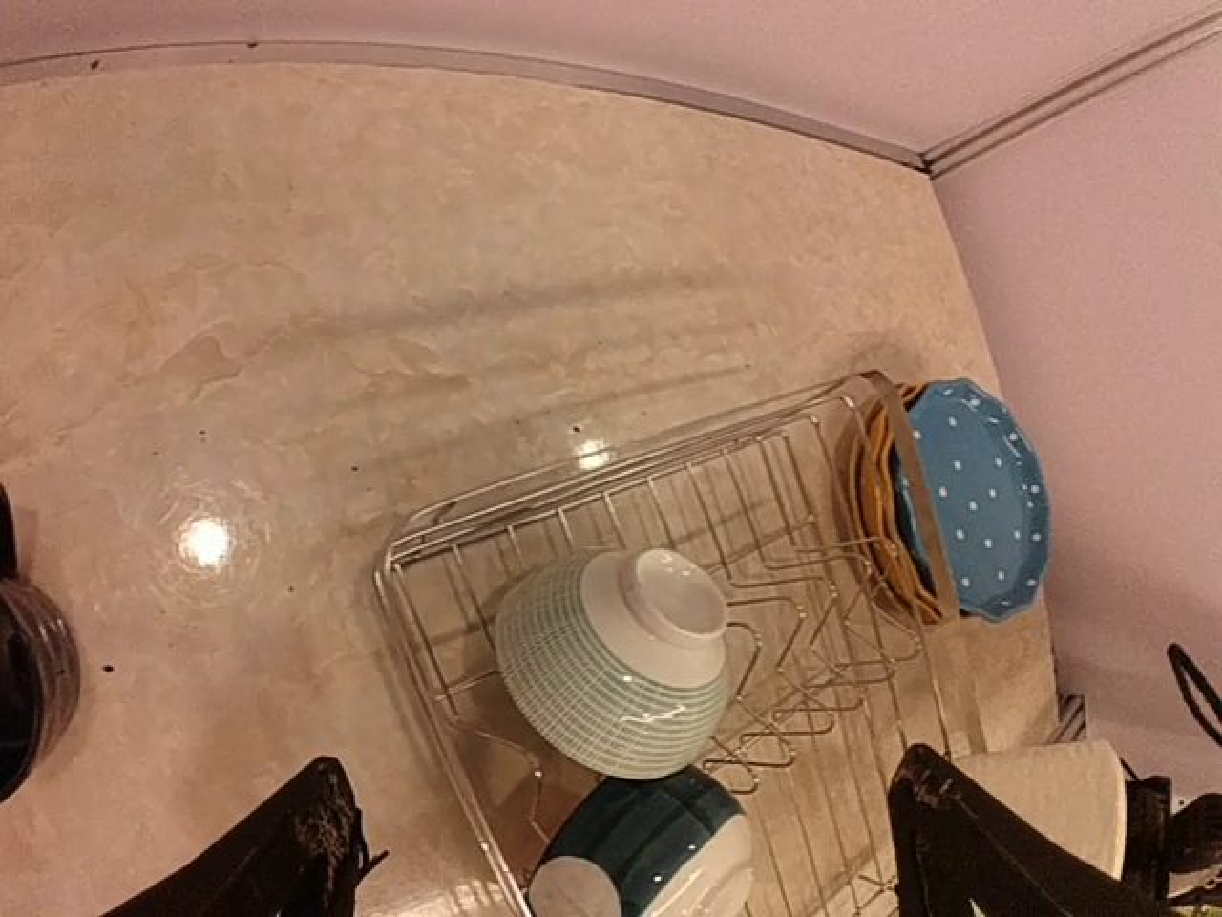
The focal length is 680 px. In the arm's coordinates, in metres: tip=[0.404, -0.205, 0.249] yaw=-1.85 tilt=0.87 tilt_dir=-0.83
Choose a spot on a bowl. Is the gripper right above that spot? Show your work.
Bowl: pixel (608, 639)
Spot straight below the gripper: (353, 679)
Error right in the image ≈ 0.077 m
Error up in the image ≈ 0.022 m
Image right, in the arm's axes = (cos(yaw), sin(yaw)) = (cos(-1.85), sin(-1.85)) = (-0.276, -0.961)
Image up, in the arm's axes = (-sin(yaw), cos(yaw)) = (0.961, -0.276)
Move = error right × image right + error up × image up = 0.077 × (-0.276, -0.961) + 0.022 × (0.961, -0.276) = (0.000, -0.080) m
Target = tip + move = (0.404, -0.205) + (0.000, -0.080) = (0.404, -0.285) m
Distance to move = √(0.000² + (-0.080)²) = 0.080 m
Lined up (within 0.02 m)? 0.080 ≥ 0.02, so no
